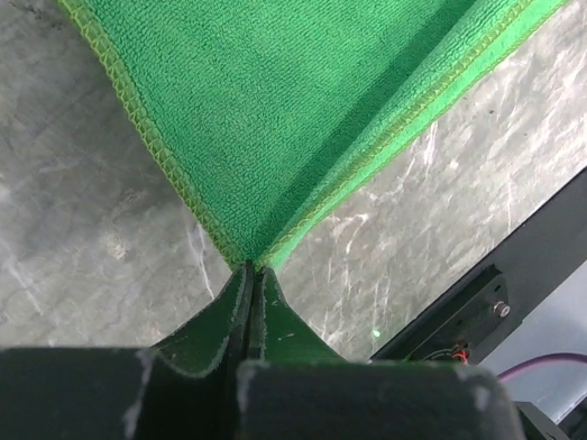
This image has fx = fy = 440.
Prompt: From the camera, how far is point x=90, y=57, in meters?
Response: 0.133 m.

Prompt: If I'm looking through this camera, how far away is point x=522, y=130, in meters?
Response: 0.274 m.

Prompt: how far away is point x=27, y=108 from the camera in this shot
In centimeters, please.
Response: 13.1 cm.

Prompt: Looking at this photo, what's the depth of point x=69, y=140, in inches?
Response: 5.6 in.

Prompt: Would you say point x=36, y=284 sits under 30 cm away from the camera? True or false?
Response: True.

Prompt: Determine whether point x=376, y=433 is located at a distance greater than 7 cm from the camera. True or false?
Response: False.

